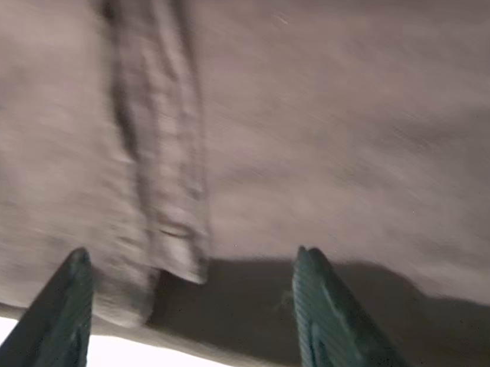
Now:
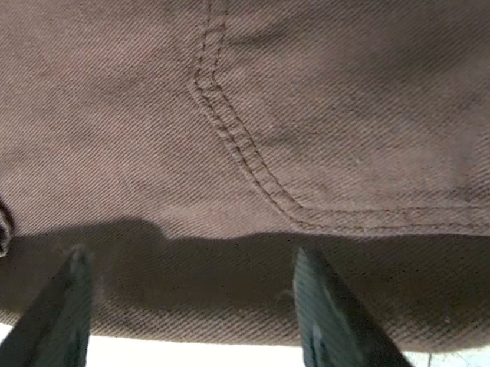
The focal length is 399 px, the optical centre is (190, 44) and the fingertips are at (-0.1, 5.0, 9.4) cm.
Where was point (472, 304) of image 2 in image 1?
out of view
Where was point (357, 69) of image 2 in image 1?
out of view
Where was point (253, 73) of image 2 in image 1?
out of view
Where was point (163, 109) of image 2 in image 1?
[484, 172]
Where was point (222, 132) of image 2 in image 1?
out of view
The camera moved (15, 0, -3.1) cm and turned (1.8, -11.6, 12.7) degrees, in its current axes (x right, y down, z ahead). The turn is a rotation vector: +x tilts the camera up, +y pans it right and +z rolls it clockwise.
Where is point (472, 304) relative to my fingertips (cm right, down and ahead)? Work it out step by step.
Same point in image 1: out of view, so can't triangulate
Depth ~ 12.0 cm
Right of the camera ~ 8.5 cm
Down from the camera ~ 7.4 cm
From the fingertips = (right, down, depth) - fingertips = (8.5, 7.4, 12.0) - (-0.1, 5.0, 9.4) = (8.6, 2.4, 2.6) cm
Is that point where the fingertips would close? no
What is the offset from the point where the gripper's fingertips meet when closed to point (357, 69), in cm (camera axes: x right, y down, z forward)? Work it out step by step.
Same point in image 1: out of view, so can't triangulate
Depth ~ 12.9 cm
Right of the camera = (x - centre x) * depth / focal length = (357 - 190) * 12.9 / 399 = 5.4 cm
Down from the camera = (y - centre y) * depth / focal length = (69 - 44) * 12.9 / 399 = 0.8 cm
From the fingertips = (right, down, depth) - fingertips = (5.4, 0.8, 12.9) - (-0.1, 5.0, 9.4) = (5.5, -4.2, 3.5) cm
Is that point where the fingertips would close? no
